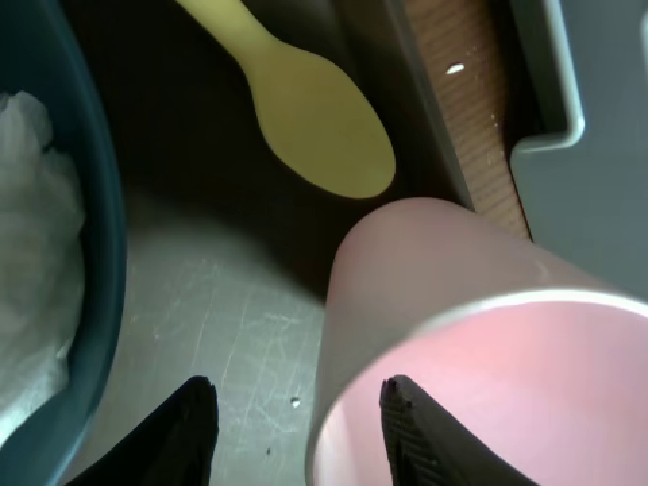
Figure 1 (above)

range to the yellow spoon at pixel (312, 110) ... 135mm
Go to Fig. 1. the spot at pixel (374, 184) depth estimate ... 145mm
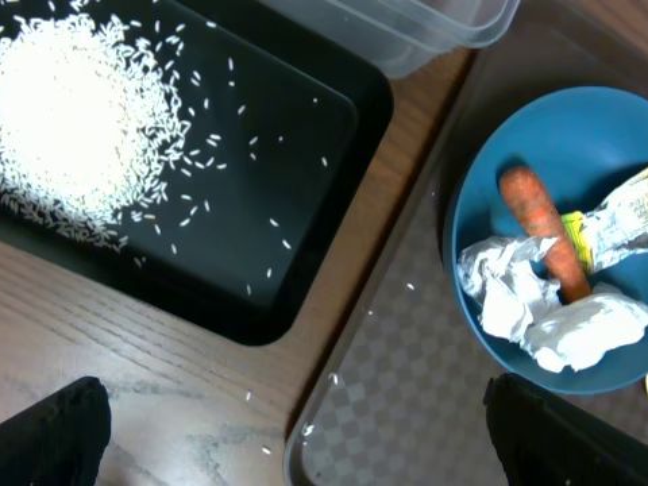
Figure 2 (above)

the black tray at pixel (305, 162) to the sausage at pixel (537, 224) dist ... 168mm
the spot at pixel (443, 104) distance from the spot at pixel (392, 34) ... 93mm
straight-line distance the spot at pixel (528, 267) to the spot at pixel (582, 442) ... 276mm
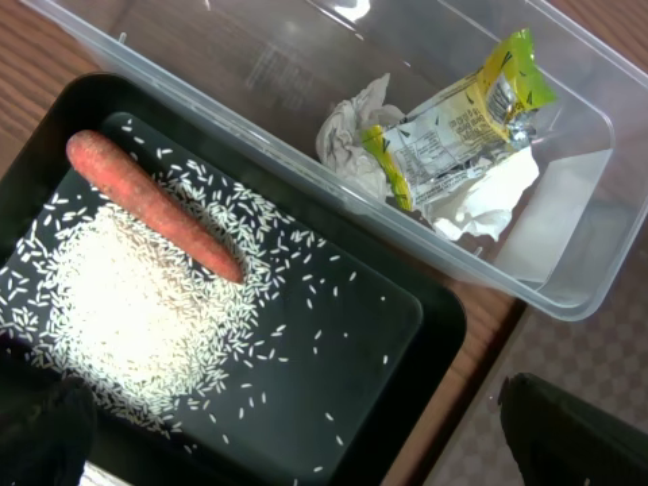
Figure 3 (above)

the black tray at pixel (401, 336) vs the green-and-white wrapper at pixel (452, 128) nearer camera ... the green-and-white wrapper
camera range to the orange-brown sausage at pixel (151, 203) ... 250mm
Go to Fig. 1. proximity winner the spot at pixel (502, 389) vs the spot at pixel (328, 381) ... the spot at pixel (328, 381)
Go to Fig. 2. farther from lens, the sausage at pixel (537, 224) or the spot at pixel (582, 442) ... the sausage at pixel (537, 224)
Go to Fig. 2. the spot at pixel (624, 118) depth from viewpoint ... 313mm
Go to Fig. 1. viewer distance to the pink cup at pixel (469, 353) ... 140mm
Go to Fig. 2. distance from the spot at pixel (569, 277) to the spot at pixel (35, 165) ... 371mm
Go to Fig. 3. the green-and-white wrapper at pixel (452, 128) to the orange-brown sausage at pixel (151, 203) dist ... 183mm
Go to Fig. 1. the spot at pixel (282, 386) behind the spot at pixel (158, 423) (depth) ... 94mm
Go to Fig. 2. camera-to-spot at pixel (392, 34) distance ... 248mm
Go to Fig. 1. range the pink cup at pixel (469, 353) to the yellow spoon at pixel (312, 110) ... 90mm
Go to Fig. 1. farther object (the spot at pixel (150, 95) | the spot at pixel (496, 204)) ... the spot at pixel (496, 204)
